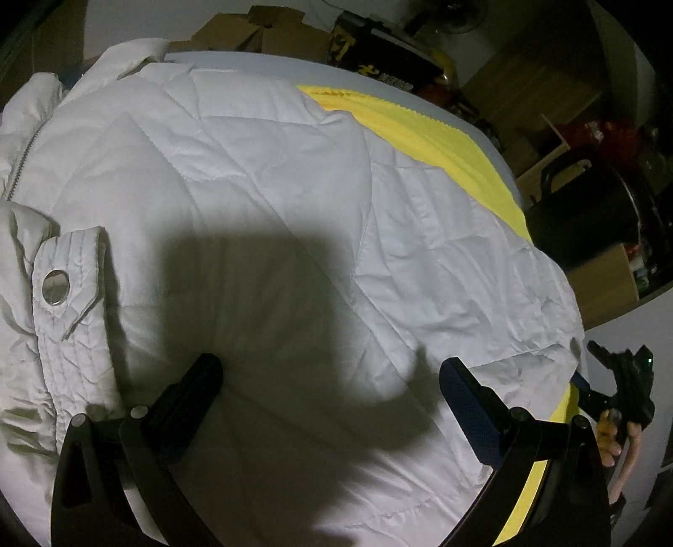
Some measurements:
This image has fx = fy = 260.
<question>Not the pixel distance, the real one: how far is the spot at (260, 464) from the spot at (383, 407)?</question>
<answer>60 mm</answer>
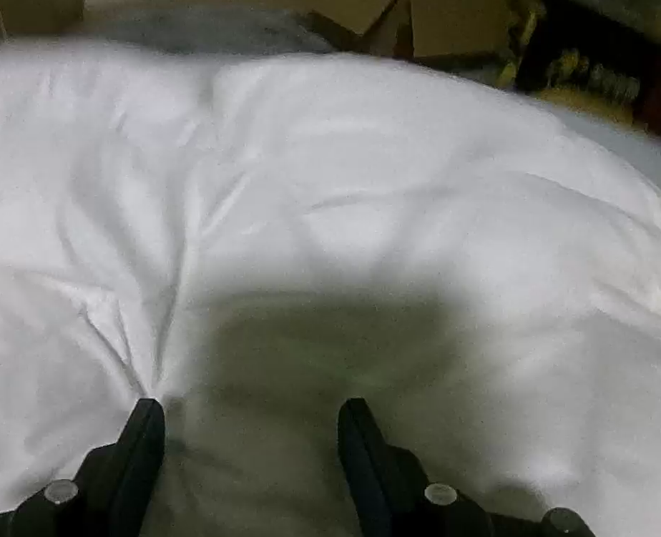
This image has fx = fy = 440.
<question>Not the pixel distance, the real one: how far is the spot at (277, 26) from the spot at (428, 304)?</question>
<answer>1529 mm</answer>
